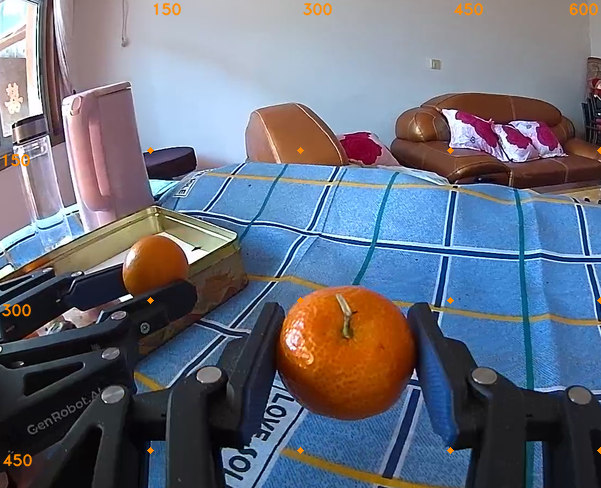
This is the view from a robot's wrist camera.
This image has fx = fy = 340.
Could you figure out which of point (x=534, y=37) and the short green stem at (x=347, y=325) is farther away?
point (x=534, y=37)
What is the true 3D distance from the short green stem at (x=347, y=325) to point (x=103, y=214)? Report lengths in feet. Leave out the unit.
1.6
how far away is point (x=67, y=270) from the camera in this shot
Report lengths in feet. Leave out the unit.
1.1
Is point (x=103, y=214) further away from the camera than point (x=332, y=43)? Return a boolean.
false
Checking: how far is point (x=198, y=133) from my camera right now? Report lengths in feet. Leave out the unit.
7.8
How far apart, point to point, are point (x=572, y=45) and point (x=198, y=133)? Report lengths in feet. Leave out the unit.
13.8
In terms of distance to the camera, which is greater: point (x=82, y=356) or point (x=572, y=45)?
point (x=572, y=45)
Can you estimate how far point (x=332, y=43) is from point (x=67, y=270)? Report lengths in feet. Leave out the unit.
8.2
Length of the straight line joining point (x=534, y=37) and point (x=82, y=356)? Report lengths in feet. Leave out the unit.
13.1
